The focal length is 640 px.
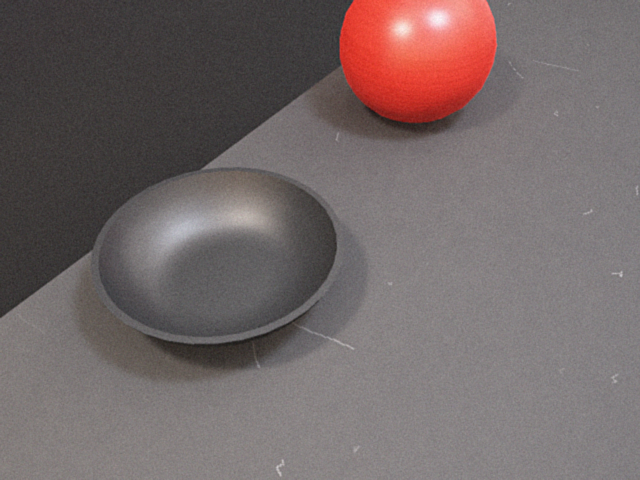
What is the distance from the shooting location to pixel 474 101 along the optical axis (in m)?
0.39

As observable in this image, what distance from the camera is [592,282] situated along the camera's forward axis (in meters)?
0.28

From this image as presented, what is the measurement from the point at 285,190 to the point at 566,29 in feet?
0.91

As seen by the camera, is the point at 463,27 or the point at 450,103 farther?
the point at 450,103

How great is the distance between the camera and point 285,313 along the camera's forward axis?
0.837 feet

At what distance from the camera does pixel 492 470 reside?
0.22 m

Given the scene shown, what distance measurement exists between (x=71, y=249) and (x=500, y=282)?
0.33 metres

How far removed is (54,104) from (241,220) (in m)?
0.20

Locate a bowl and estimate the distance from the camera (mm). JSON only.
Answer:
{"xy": [217, 256], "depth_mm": 286}

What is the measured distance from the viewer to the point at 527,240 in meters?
0.30

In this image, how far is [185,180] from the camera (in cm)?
29.4

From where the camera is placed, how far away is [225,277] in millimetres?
277

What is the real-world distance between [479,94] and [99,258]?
0.811ft

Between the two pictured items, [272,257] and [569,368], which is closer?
[569,368]

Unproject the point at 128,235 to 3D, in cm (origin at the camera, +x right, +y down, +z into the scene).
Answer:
(-8.2, -0.2, 27.7)

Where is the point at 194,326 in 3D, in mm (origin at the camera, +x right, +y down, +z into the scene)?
(-50, 34, 257)

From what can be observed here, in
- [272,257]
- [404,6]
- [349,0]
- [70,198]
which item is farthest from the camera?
[349,0]

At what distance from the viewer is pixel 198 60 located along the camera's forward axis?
1.694 feet
